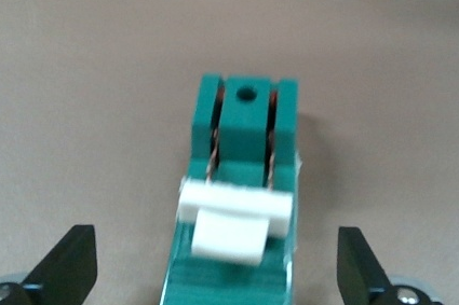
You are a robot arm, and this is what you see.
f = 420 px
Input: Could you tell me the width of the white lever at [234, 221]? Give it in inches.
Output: 0.9
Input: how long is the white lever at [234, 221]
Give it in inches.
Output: 1.5
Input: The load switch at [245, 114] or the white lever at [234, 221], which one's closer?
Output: white lever
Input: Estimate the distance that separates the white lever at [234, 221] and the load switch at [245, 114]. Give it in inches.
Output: 1.7
